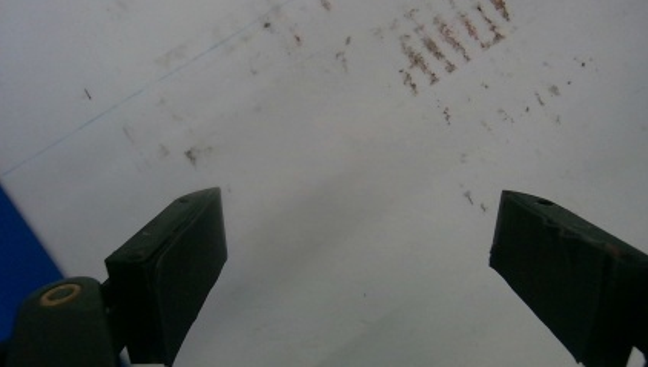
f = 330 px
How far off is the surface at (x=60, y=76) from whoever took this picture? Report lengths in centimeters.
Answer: 16.1 cm
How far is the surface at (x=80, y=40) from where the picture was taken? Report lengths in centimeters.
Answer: 16.2 cm
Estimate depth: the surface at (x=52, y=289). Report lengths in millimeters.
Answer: 62 mm
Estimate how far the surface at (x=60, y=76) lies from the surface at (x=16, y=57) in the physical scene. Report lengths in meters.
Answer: 0.022 m
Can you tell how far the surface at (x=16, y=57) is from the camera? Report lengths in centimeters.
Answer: 16.0 cm
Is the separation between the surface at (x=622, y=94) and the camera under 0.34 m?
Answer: yes
